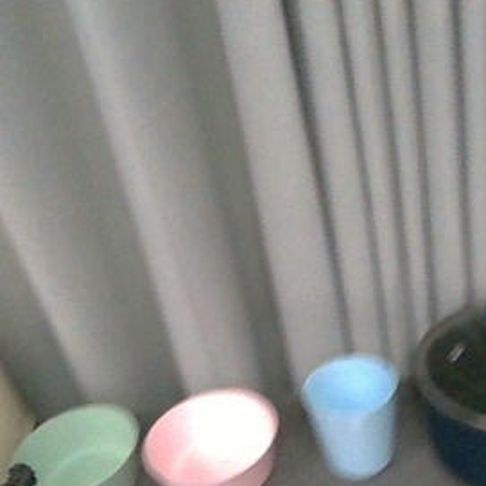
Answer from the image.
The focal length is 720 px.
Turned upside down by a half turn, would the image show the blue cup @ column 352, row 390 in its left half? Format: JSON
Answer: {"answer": "yes"}
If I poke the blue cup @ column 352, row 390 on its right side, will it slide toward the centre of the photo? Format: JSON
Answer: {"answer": "yes"}
